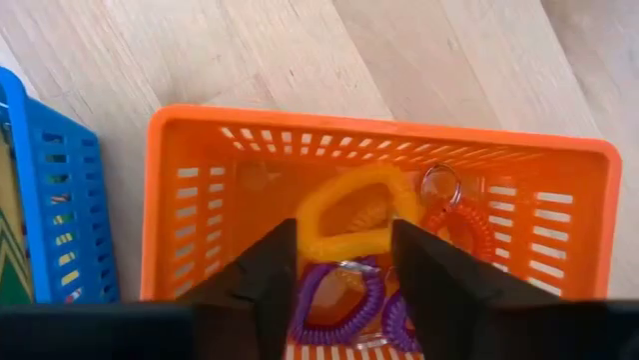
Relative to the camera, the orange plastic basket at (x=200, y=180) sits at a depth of 126 mm.
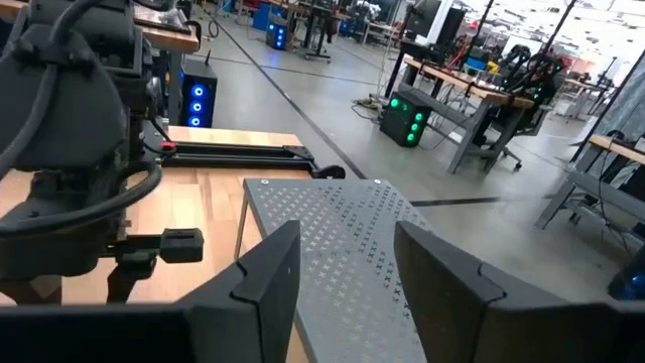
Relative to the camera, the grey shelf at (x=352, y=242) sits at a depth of 346 mm.
